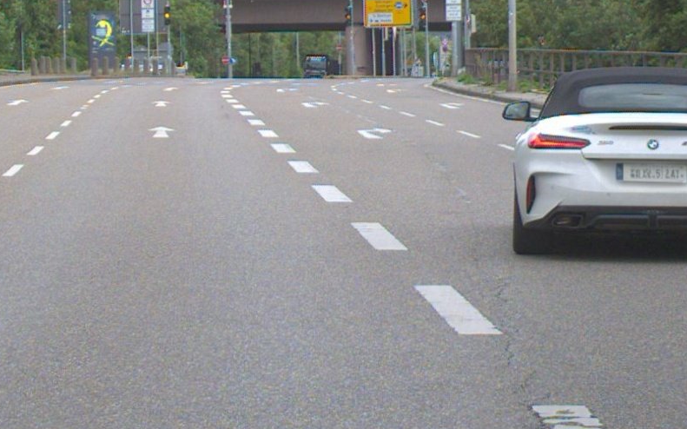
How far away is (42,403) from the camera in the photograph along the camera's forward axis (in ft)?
40.3

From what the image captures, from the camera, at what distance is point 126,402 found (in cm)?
1237

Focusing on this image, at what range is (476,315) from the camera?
16.4m

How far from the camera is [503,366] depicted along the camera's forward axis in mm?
13907

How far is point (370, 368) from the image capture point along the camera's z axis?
44.9 feet

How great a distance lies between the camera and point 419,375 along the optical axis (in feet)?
44.4
